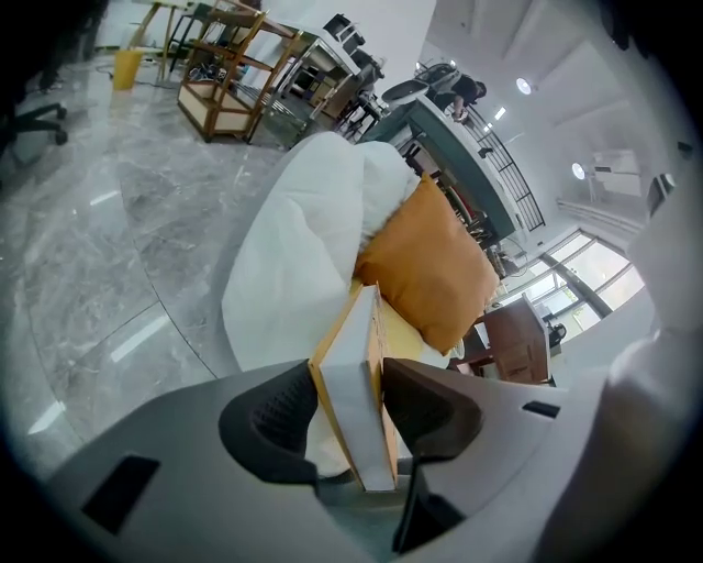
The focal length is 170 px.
how much behind the surface at x=260, y=239 is the surface at x=457, y=279
Measure in centimetres. Just the number.
Answer: 31.3
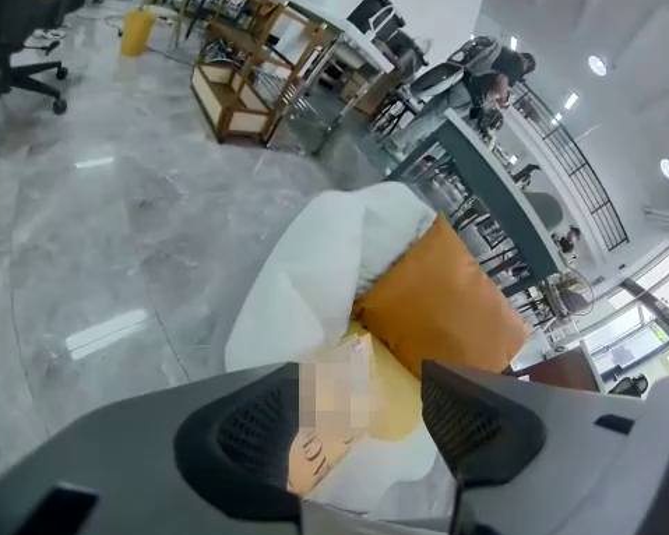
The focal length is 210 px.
how much behind the surface at x=447, y=259 is the surface at x=296, y=98
Measure in centimetres. Just the number.
Answer: 45.3
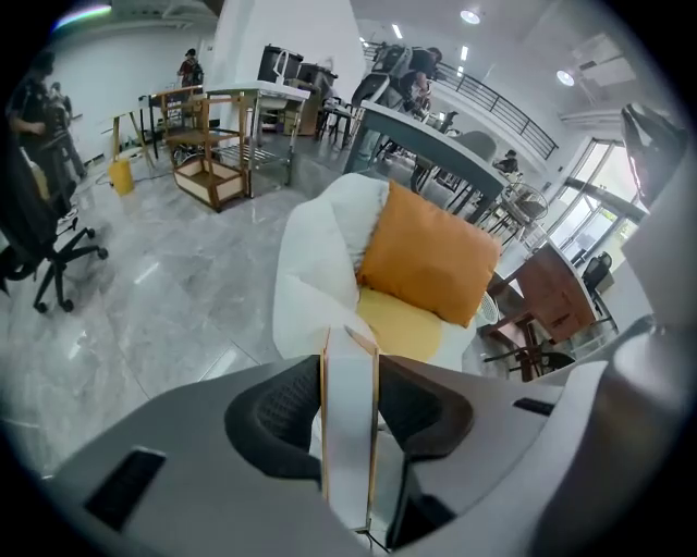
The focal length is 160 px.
how much behind the surface at x=293, y=226 is the surface at x=340, y=156
Measure in centimetres. Just the number.
Answer: 110.2
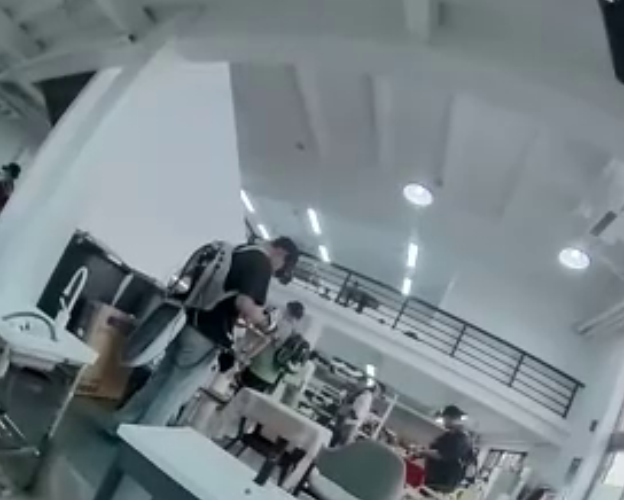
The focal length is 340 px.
how much behind the surface at x=44, y=427 is the surface at x=83, y=230
Measure in centimetres. Just the number.
Answer: 104.0
